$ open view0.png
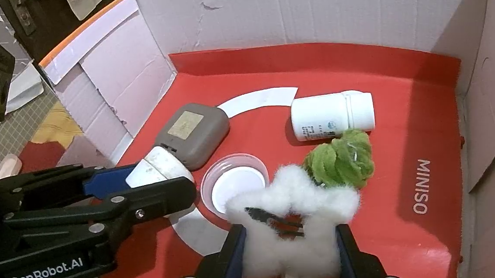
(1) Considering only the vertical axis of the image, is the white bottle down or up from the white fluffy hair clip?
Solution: up
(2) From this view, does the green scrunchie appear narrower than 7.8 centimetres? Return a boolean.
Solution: True
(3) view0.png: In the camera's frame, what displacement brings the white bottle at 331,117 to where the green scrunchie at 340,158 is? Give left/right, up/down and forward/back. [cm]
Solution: right by 0.1; down by 2.4; back by 2.0
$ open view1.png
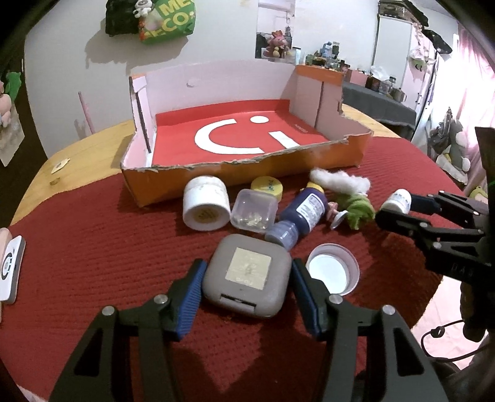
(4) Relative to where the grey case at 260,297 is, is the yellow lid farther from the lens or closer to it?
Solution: farther
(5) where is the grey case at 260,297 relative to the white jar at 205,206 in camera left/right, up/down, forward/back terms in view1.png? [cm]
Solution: right by 3.5; down by 4.9; back by 3.2
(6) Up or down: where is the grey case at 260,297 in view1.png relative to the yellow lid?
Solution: down
